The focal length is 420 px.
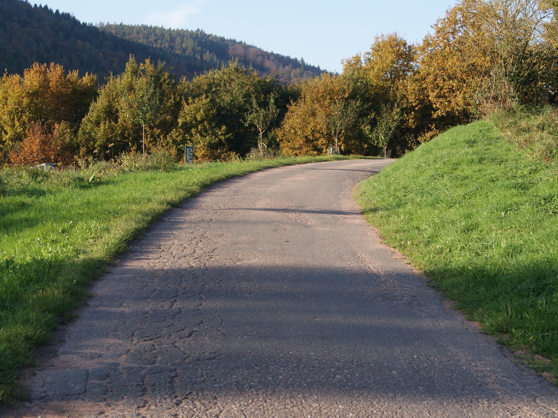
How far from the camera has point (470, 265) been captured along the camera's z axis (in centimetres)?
563

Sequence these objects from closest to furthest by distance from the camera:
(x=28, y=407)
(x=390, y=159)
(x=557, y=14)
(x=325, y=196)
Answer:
1. (x=28, y=407)
2. (x=325, y=196)
3. (x=557, y=14)
4. (x=390, y=159)

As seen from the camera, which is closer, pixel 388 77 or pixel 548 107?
pixel 548 107

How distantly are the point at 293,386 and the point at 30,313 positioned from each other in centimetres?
248

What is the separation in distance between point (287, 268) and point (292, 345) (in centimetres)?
214

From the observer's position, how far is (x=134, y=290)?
4736 millimetres

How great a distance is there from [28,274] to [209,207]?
500cm

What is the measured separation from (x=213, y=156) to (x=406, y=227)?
40419mm

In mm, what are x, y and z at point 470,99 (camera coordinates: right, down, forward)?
(12638, -7238, 27940)

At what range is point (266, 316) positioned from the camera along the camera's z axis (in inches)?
163

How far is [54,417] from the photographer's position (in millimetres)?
2606

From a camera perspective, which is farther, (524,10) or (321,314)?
(524,10)

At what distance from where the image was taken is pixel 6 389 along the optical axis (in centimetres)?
279

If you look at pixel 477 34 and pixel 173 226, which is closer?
pixel 173 226

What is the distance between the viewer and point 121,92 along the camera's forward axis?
4597 cm

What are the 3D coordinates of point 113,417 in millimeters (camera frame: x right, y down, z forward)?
(-1023, 1293, 2629)

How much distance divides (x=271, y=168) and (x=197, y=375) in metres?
16.4

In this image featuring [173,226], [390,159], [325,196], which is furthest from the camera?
[390,159]

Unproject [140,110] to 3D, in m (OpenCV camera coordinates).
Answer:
(-7.42, -5.28, 22.79)

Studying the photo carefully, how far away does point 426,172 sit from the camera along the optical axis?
12.2m

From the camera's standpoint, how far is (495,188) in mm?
9171

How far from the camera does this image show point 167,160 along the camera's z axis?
54.4ft

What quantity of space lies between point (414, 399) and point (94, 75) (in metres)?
60.4
